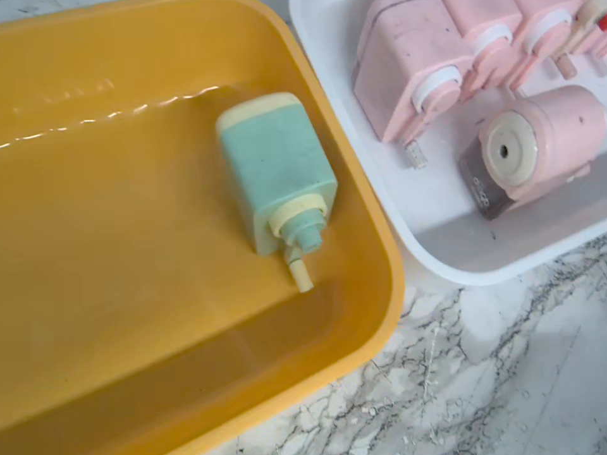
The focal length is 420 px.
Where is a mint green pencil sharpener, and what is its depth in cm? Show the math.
Location: (285, 182)
Opposite edges: (239, 208), (335, 177)
Span in pixels = sqrt((335 - 239)^2 + (208 - 177)^2) = 101 px
Physical span: about 5.6 cm
Depth = focal length * physical span / span in pixels = 420 * 5.6 / 101 = 23.3 cm
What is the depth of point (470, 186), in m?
0.331
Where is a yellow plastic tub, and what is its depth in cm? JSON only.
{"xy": [2, 313], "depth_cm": 25.8}
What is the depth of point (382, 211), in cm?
24.8
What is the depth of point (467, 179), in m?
0.333
